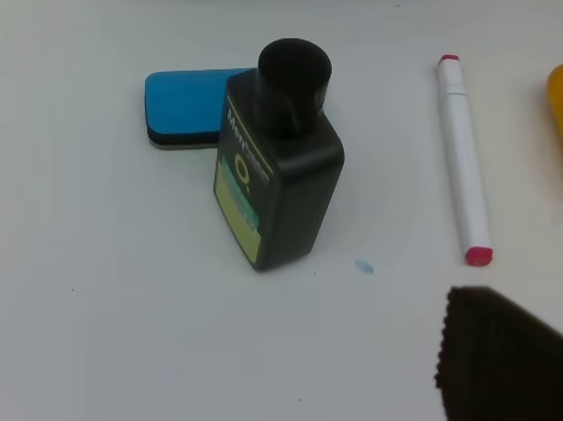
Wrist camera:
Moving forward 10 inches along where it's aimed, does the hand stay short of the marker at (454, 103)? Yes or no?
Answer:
Yes.
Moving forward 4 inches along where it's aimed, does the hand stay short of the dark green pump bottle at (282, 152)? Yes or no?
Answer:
Yes.
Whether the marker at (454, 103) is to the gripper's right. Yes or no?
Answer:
Yes.
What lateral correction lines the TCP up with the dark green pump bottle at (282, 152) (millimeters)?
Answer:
Right by 40 millimeters.
